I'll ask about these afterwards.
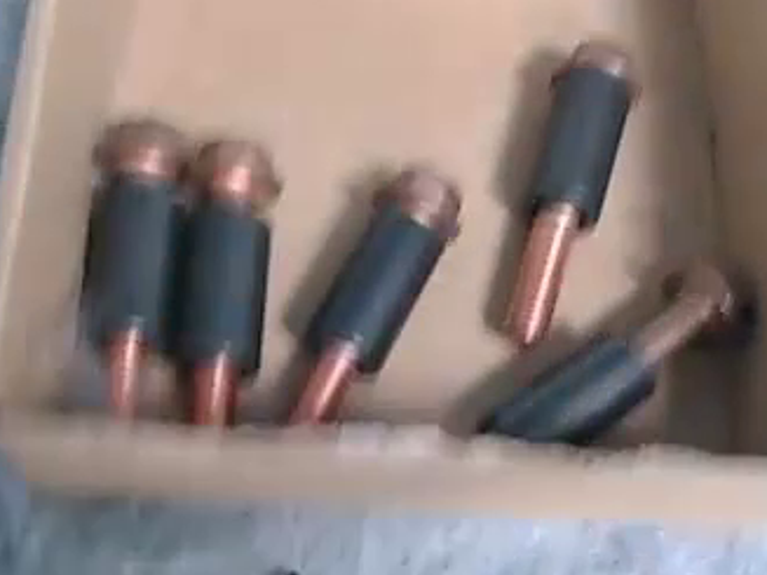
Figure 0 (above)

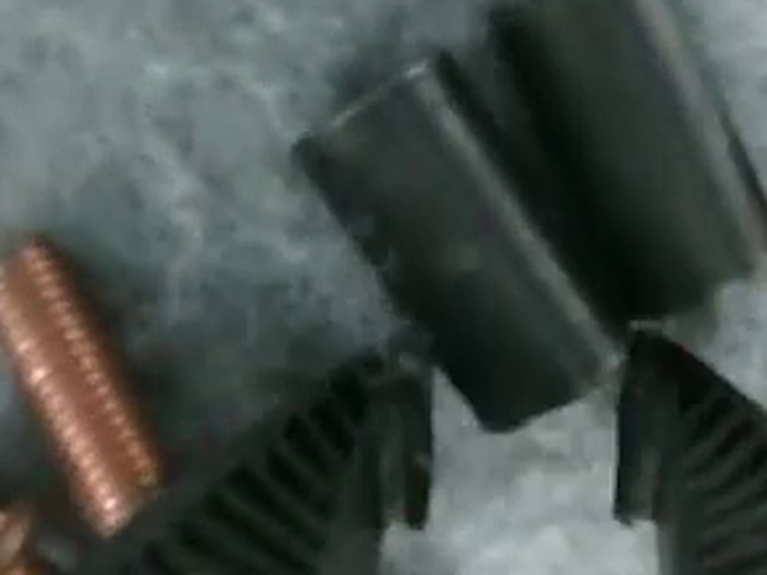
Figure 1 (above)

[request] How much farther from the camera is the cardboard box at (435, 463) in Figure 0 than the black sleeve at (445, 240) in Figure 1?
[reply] 0.074 m
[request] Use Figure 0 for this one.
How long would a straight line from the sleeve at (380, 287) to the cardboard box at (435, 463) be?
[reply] 0.050 m
